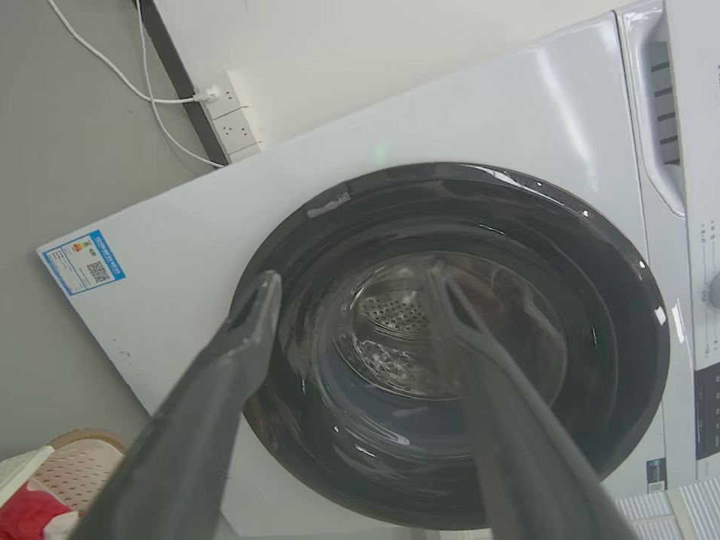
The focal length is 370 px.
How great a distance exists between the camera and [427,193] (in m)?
0.354

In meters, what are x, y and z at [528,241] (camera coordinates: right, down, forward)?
(0.166, -0.029, 0.361)

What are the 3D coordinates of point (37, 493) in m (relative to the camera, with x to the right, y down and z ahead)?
(-0.371, 0.259, 0.408)

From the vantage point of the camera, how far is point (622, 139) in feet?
1.133

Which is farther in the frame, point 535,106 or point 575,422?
point 575,422

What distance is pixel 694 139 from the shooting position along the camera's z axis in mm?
341

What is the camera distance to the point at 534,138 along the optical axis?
346mm

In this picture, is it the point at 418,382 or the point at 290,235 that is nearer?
the point at 290,235

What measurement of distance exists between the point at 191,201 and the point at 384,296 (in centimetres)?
25.8

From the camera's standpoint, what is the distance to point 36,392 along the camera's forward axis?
0.461 meters

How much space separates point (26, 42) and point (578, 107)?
827 millimetres

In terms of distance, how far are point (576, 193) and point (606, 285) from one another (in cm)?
9.7

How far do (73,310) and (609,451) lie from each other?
0.741 m

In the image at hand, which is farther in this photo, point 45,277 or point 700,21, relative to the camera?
point 45,277

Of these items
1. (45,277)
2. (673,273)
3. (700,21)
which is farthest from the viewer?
(45,277)

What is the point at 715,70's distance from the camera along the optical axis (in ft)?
1.028

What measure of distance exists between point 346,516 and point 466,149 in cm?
57.6

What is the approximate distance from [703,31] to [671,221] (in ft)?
0.587

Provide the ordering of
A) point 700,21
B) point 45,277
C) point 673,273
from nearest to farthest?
point 700,21, point 673,273, point 45,277

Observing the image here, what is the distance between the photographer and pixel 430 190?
35.3 cm

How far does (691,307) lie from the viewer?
413 mm

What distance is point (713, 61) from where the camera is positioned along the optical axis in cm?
31.0

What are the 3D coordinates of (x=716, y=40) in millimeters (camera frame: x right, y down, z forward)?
(321, -206, 303)
